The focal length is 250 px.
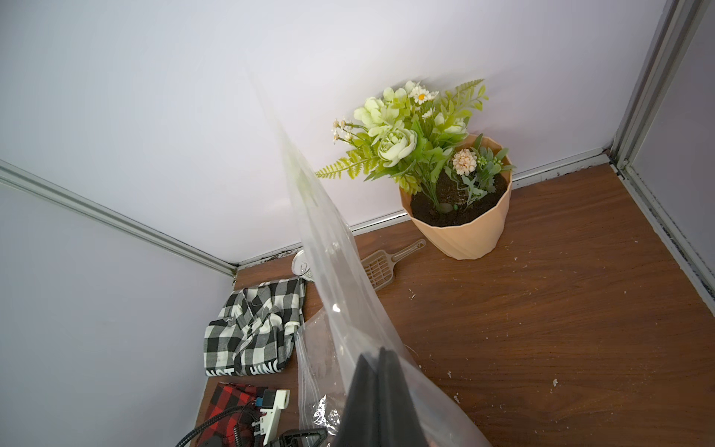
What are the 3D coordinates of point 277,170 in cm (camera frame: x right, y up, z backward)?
(-20.0, 11.6, -58.0)

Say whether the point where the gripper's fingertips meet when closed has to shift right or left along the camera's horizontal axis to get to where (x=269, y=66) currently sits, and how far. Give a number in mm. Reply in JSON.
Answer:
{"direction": "left", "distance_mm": 152}

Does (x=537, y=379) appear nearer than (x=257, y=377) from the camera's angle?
Yes

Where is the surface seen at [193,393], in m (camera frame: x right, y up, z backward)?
(-0.503, -0.466, -0.737)

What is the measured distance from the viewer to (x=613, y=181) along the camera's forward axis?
53.4 centimetres

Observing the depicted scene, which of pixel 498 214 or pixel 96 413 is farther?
pixel 96 413

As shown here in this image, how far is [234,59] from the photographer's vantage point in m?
0.395

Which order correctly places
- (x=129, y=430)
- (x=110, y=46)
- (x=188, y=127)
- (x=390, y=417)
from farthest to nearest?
(x=129, y=430)
(x=188, y=127)
(x=110, y=46)
(x=390, y=417)

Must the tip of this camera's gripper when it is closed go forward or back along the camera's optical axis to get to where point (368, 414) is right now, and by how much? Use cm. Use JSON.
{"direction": "back", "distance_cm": 3.0}

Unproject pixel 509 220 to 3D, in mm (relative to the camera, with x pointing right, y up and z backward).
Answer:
(341, 8, -585)

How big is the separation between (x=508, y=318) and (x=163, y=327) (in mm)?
889

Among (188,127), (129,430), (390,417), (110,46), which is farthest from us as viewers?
(129,430)

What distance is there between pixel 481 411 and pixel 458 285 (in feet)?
0.705

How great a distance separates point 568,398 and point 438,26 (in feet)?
1.852

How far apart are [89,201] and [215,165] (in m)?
0.366

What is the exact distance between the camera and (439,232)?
0.456m

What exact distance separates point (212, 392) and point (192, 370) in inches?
3.65

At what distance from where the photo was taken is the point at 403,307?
0.581 m

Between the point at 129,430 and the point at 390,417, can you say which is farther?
the point at 129,430

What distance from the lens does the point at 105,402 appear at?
57.0 centimetres

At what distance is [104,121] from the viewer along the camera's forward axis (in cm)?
47.3

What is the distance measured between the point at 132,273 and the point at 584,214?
1112 millimetres

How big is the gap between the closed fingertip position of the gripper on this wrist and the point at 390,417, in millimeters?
34

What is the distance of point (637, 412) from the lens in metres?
0.353

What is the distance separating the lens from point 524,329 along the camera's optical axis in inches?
18.28

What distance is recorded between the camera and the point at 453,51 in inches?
15.36

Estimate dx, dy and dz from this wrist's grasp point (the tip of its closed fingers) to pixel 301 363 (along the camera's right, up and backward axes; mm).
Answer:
(-150, -263, -508)
